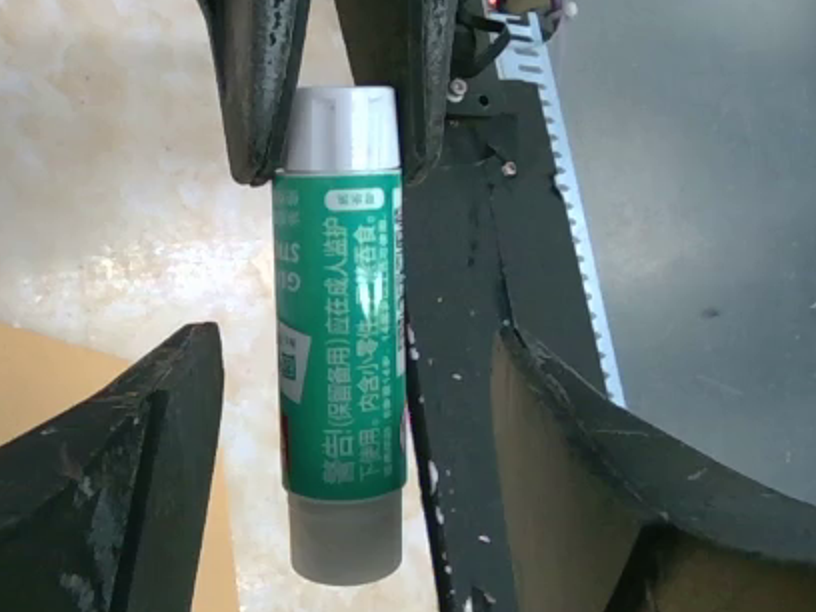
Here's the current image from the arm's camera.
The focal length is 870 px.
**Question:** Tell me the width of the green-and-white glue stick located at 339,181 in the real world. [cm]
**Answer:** About 1.8 centimetres, judging by the image.

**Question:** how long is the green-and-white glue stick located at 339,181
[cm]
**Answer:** Roughly 7.0 centimetres at its longest.

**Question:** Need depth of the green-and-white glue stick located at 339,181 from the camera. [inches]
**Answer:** Depth: 4.7 inches.

